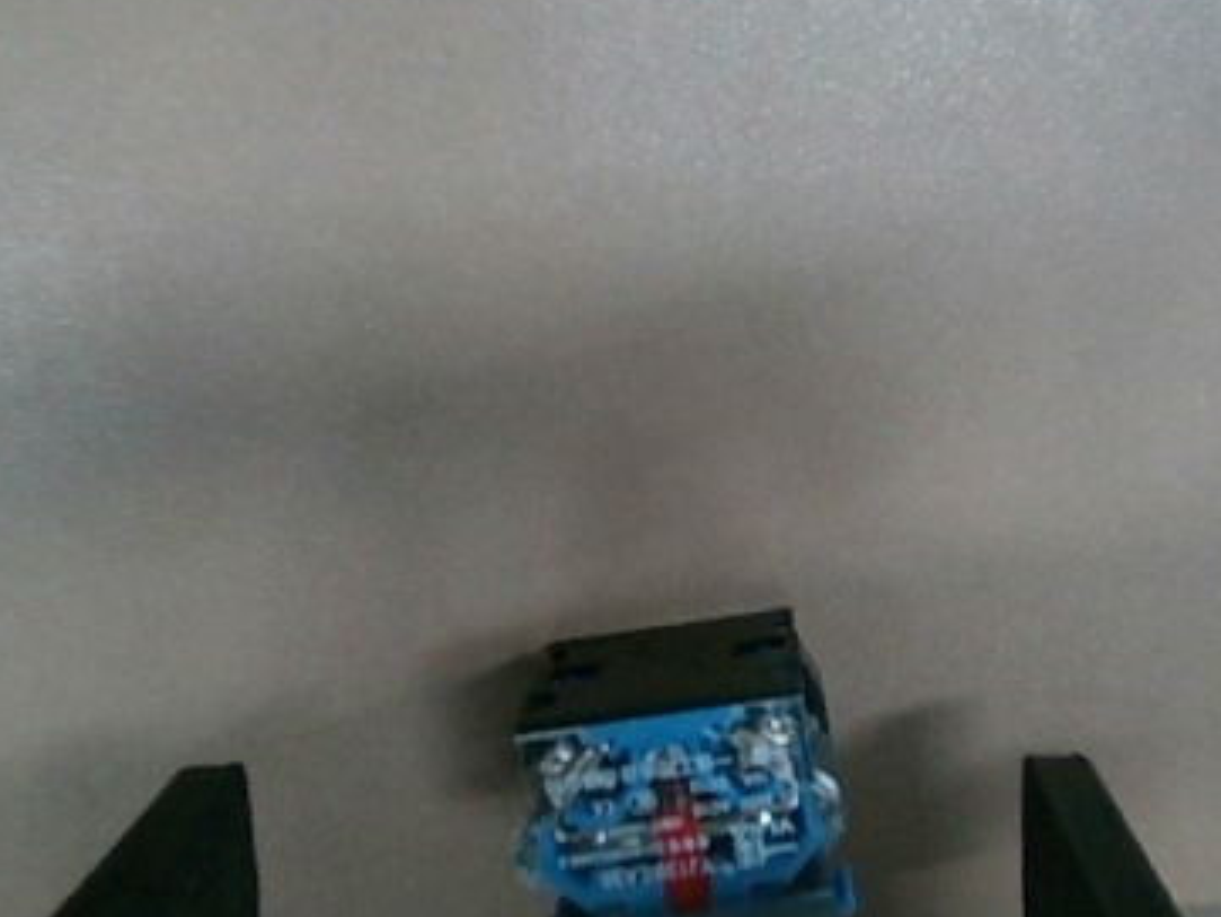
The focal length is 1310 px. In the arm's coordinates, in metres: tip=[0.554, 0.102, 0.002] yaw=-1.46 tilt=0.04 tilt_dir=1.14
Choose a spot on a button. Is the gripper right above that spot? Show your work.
Button: at (667, 830)
Where the gripper would land: (638, 783)
Offset right in the image ≈ 0.005 m
Offset up in the image ≈ 0.003 m
Image right, in the arm's axes = (cos(yaw), sin(yaw)) = (cos(-1.46), sin(-1.46)) = (0.111, -0.994)
Image up, in the arm's axes = (-sin(yaw), cos(yaw)) = (0.994, 0.111)
Move = offset right × image right + offset up × image up = 0.005 × (0.111, -0.994) + 0.003 × (0.994, 0.111) = (0.004, -0.005) m
New position = tip + move = (0.554, 0.102) + (0.004, -0.005) = (0.558, 0.097) m
Distance to move = √(0.004² + (-0.005)²) = 0.006 m
Lined up (within 0.02 m)? 0.006 < 0.02, so yes
